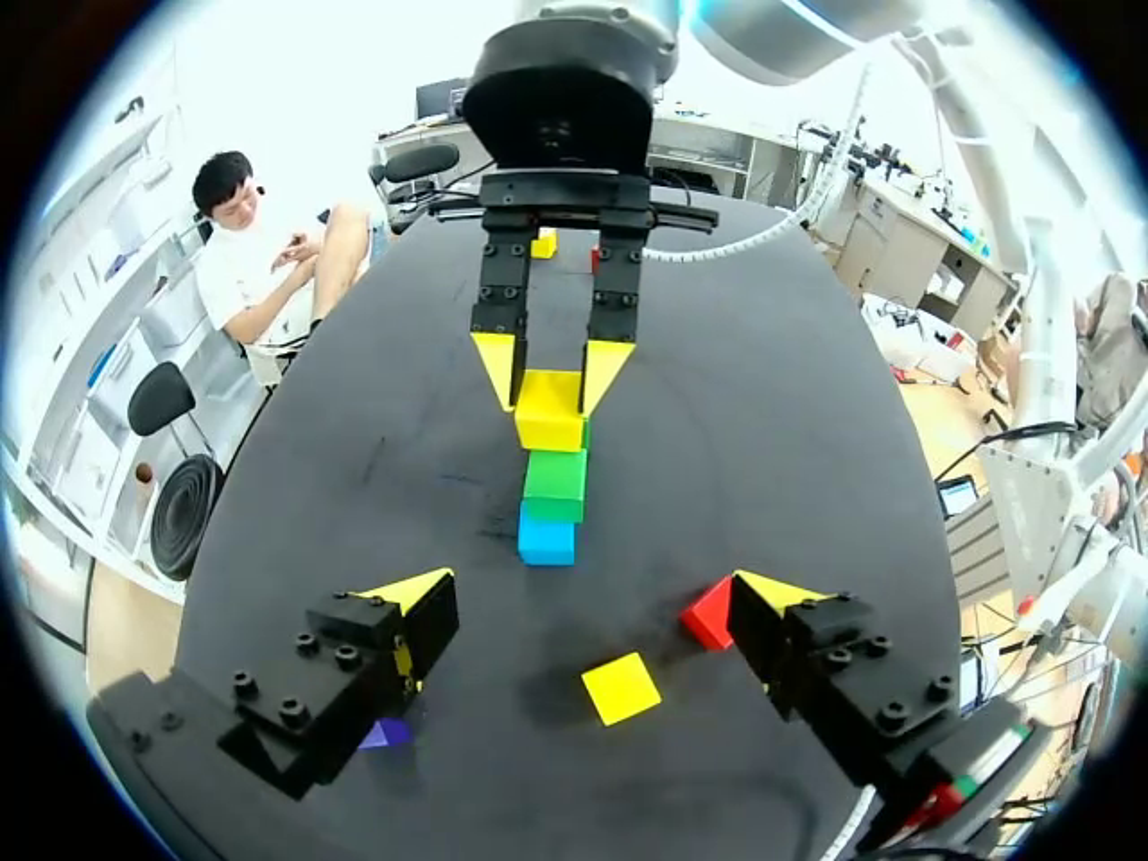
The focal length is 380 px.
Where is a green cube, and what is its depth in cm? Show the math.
Position in the image: (556, 474)
Edge pixels: (555, 452), (555, 521)
Apparent span = 521 - 452 = 69 px
True span ≈ 3.6 cm
Depth = focal length × true span / apparent span = 380 × 3.6 / 69 = 19.8 cm
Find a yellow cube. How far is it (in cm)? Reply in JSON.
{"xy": [619, 686], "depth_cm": 15.9}
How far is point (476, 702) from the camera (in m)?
0.172
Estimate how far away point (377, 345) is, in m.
0.337
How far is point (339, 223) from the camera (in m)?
0.748
